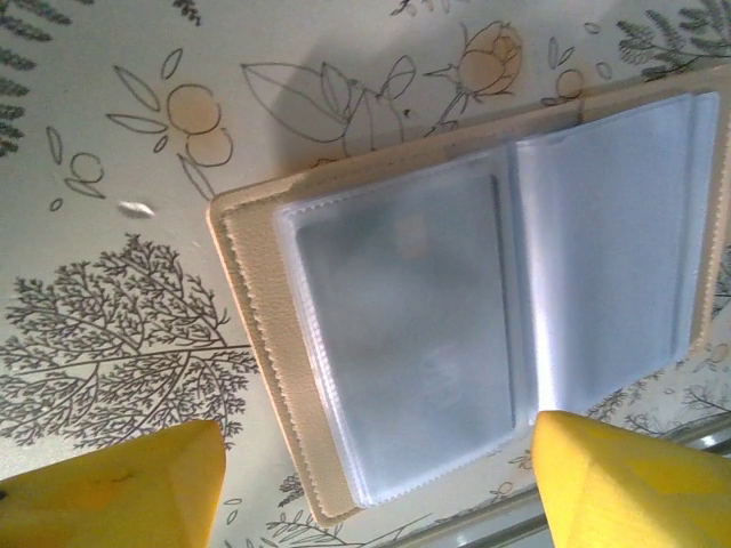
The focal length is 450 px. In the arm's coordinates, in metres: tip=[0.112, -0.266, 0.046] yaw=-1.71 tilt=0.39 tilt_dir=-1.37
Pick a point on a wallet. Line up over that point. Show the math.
Wallet: at (440, 288)
Going straight down, the gripper lands at: (343, 381)
Error right in the image ≈ 0.027 m
Error up in the image ≈ 0.021 m
Image right, in the arm's axes = (cos(yaw), sin(yaw)) = (cos(-1.71), sin(-1.71)) = (-0.139, -0.990)
Image up, in the arm's axes = (-sin(yaw), cos(yaw)) = (0.990, -0.139)
Move = error right · image right + error up · image up = 0.027 · (-0.139, -0.990) + 0.021 · (0.990, -0.139) = (0.017, -0.030) m
New position = tip + move = (0.112, -0.266) + (0.017, -0.030) = (0.129, -0.296) m
Length of the move = √(0.017² + (-0.030)²) = 0.034 m
Lined up before the move (within 0.02 m)? 0.034 ≥ 0.02, so no
